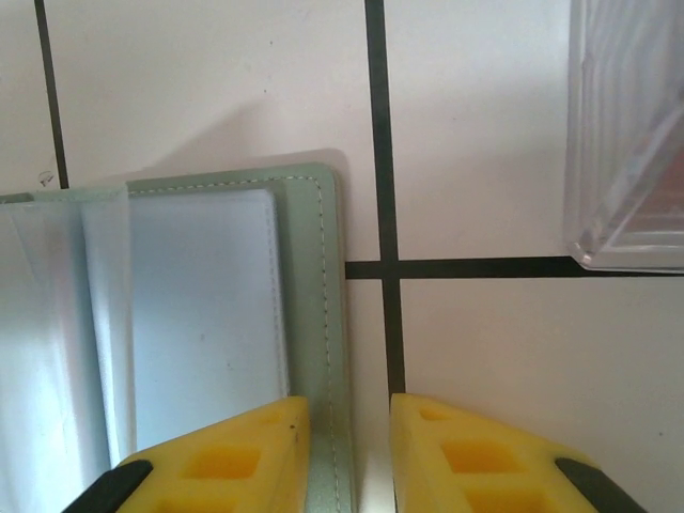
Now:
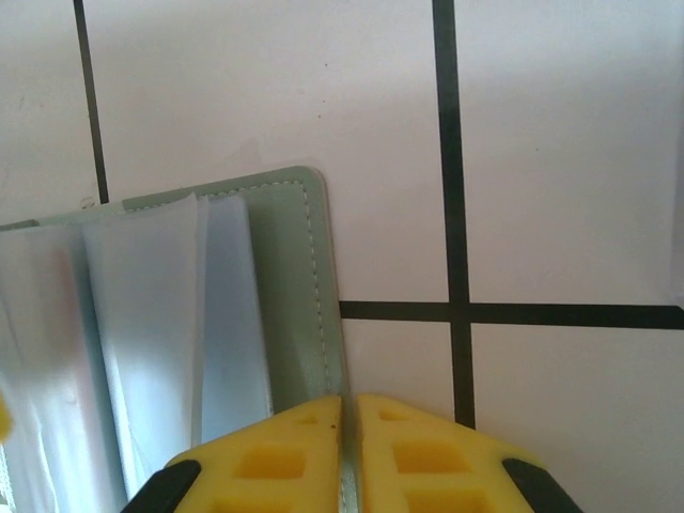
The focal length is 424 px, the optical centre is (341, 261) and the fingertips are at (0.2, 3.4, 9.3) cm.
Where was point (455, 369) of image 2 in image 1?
[387, 322]
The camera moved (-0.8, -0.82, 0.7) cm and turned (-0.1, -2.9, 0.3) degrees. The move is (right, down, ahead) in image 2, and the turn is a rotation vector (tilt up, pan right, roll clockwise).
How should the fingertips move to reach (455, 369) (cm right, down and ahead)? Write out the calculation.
Match in image 1: (387, 322)
Lens distortion: small
Without the rotation = (387, 322) rotated by (0.1, 2.9, -0.3) degrees = (409, 321)
Parallax in y = 321 − 369 = -48 px
Pixels from centre = 321 − 261 = 60 px
Depth = (focal length × move down − pixels from centre × move ahead) / parallax = (424 × (-0.82) − 60 × 0.7) / (-48) = (-347.68 − 42) / (-48) = -389.68 / (-48) = 8.1 cm
Right of the camera = (x − centre x) × depth / focal length = (455 − 341) × 8.1 / 424 = 2.2 cm
Down from the camera = (y − centre y) × depth / focal length = (369 − 261) × 8.1 / 424 = 2.1 cm
Offset = (right, down, depth) − fingertips = (2.2, 2.1, 8.1) − (0.2, 3.4, 9.3) = (2.0, -1.3, -1.2) cm
If I closed now, would that point be between the fingertips? maybe
